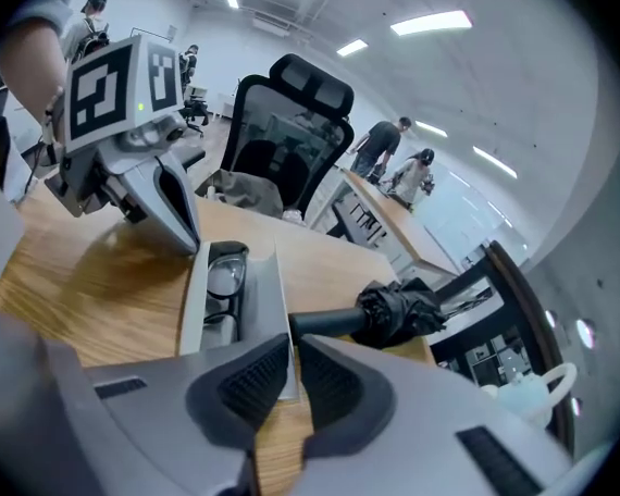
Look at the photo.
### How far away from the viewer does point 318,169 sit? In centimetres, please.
roughly 71.9 cm

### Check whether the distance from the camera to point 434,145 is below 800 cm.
yep

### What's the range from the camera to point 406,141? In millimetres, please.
roughly 4852 mm

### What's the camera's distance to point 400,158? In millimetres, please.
roughly 5027 mm

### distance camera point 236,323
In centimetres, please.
roughly 13.1 cm

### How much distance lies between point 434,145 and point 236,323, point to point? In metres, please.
roughly 6.568 m

